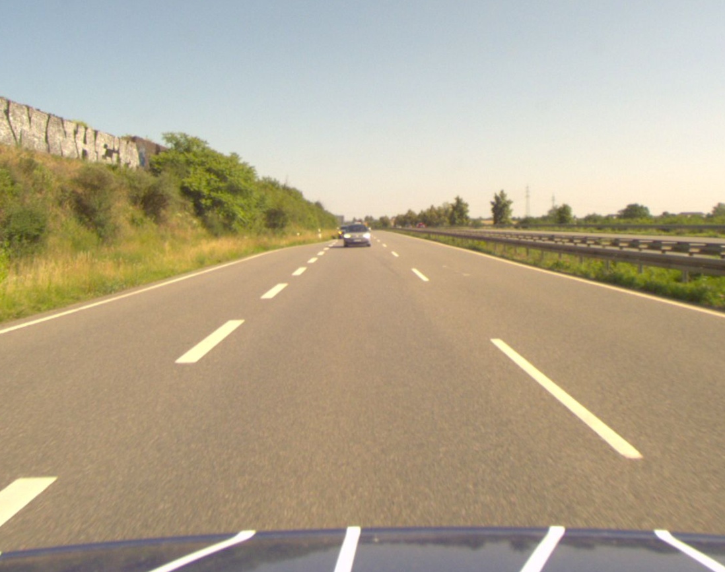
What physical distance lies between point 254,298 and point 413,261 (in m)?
10.7

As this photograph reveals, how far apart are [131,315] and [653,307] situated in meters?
9.76

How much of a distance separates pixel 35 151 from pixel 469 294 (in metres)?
22.4

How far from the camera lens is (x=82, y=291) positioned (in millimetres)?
14055

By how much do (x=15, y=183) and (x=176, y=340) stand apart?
14.9 meters

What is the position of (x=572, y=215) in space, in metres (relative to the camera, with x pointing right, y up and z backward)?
(25.75, 8.90, -73.96)

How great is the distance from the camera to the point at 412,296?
13117 millimetres

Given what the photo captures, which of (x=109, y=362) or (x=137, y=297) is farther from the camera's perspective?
(x=137, y=297)

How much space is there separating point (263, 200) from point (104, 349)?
46.2 metres

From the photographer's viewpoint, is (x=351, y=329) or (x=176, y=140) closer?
(x=351, y=329)

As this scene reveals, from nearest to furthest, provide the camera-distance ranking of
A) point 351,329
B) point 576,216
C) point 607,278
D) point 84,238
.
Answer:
1. point 351,329
2. point 607,278
3. point 84,238
4. point 576,216

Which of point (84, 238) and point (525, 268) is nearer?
point (525, 268)

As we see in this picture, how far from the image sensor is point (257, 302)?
1325 centimetres

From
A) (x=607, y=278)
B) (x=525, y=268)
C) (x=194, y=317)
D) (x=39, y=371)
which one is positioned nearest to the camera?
(x=39, y=371)

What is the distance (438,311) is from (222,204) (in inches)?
1409

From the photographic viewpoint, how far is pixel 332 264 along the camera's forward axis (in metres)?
24.6

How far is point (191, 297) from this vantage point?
48.7 ft

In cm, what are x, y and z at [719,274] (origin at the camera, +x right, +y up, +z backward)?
(636, 25, -1085)

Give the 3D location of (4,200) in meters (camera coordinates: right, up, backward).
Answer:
(-10.97, 2.66, -18.06)

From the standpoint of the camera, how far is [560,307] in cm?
1092

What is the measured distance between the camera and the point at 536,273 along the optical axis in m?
17.9

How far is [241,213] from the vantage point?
4339 cm

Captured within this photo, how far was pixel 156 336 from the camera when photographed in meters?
9.47
